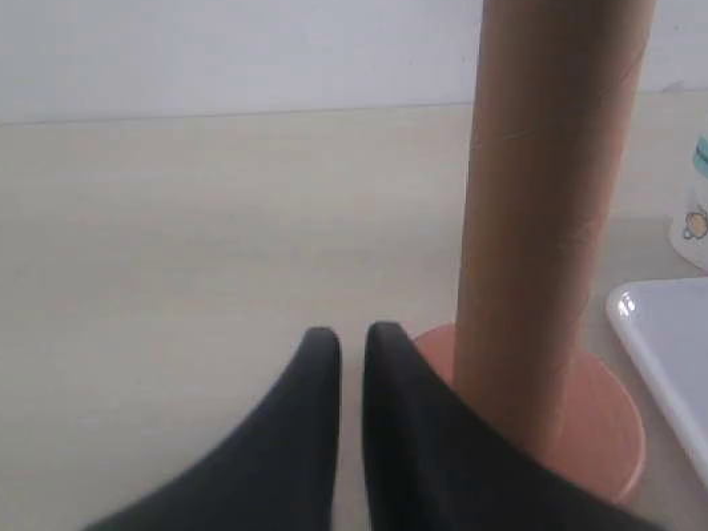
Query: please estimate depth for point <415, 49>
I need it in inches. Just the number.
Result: 25.3
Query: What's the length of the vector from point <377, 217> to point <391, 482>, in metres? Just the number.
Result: 0.430
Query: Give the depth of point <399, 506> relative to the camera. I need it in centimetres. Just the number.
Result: 7.5
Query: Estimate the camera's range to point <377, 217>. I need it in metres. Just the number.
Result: 0.508
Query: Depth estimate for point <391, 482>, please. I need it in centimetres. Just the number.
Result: 8.3
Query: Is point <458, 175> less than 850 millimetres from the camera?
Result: yes
